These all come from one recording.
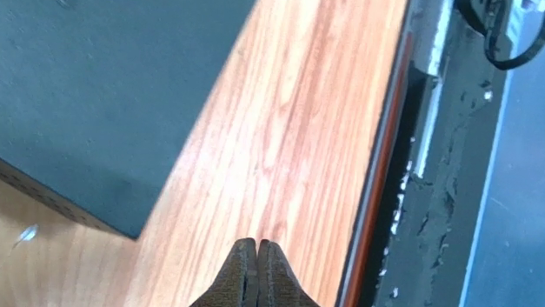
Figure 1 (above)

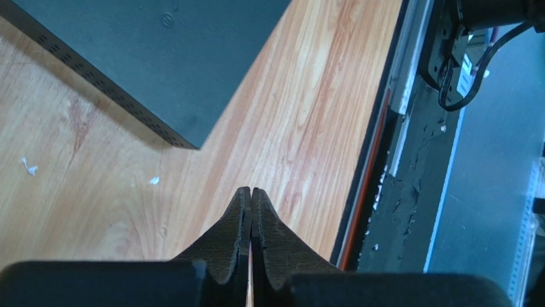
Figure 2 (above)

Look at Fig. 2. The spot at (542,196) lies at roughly 68.1 cm from the camera.
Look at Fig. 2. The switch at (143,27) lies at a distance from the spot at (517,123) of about 60.8 cm.
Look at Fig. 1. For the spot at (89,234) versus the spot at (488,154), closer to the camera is the spot at (89,234).
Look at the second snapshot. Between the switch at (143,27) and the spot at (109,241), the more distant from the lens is the spot at (109,241).
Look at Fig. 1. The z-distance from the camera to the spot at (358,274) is 28.3 cm.
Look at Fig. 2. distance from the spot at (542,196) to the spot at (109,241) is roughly 77.3 cm
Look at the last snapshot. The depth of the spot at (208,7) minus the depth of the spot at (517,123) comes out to -41.3 cm.
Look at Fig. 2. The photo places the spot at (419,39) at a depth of 33.7 cm.
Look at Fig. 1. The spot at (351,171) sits 26.1 cm from the camera.
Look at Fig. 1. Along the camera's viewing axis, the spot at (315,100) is 23.3 cm out.
